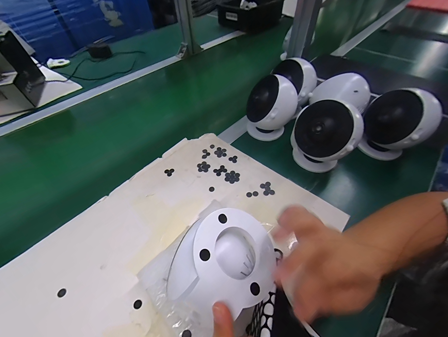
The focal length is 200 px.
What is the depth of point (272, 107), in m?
0.383
